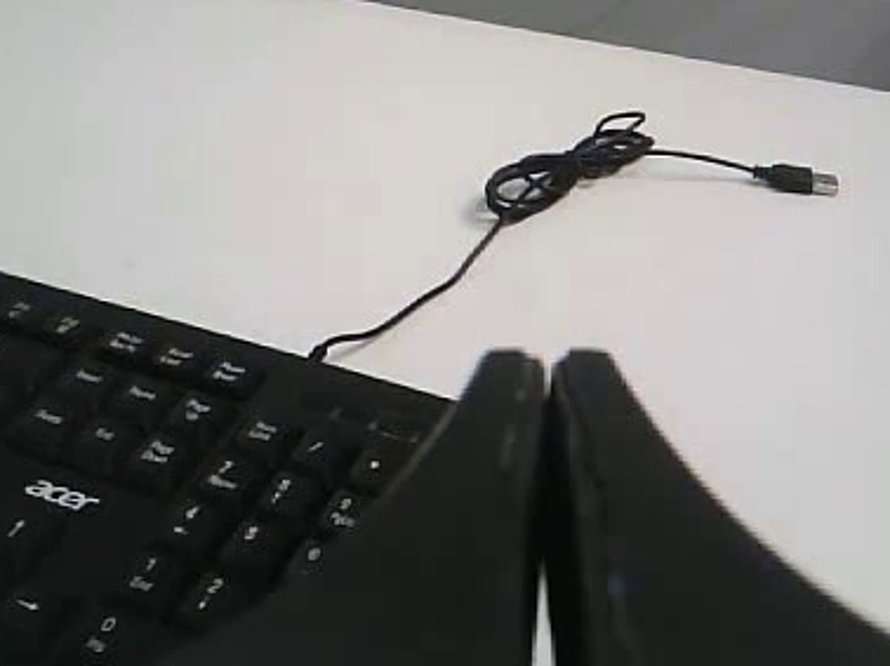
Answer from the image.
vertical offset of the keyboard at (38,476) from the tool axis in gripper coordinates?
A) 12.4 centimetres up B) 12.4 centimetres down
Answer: B
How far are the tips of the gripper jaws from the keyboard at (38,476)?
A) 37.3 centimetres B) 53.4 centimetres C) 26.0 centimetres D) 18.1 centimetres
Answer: C
